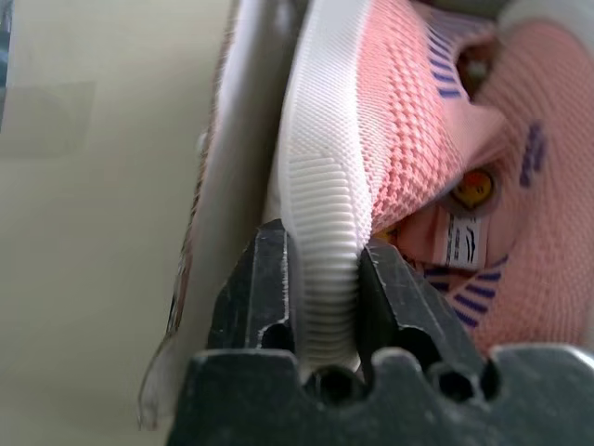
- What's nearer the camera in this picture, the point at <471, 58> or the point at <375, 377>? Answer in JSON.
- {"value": "point at <375, 377>"}
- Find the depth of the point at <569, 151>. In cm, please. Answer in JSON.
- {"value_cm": 11.3}
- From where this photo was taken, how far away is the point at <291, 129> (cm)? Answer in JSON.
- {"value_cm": 9.5}
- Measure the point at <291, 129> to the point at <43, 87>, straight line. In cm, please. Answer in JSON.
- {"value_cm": 15.4}
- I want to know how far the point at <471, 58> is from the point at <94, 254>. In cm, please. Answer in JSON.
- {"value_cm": 18.3}
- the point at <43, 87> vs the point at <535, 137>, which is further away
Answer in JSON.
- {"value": "point at <43, 87>"}
